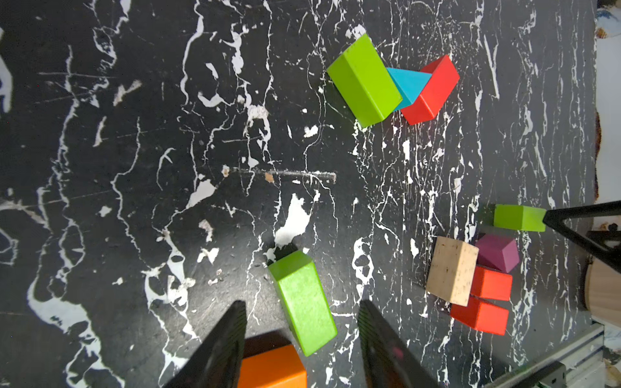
Teleop check — nudging the hand 10 inches forward, would it still be short of the teal triangle? True or false? false
Teleop check — nudging the hand 10 inches forward, would it still be short of the light green block at x=516, y=217? True or false? false
Teleop check — nudging the hand 2 inches forward, would it still be short of the orange bar at x=490, y=282? True or false? true
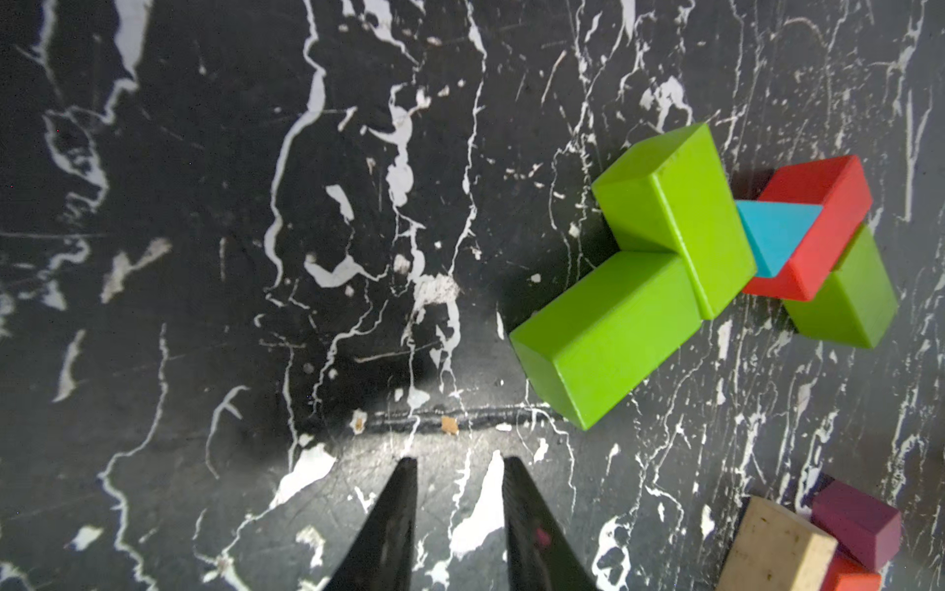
Teleop check — nudging the hand 5.9 inches forward, would it still be short of the red block at x=828, y=183? True or false? false
Teleop check — nudging the hand 4 inches forward, would it still be short of the teal triangle? True or false? false
Teleop check — nudging the hand 0.78 inches forward, would it still be short of the green block at x=661, y=191? True or false? true
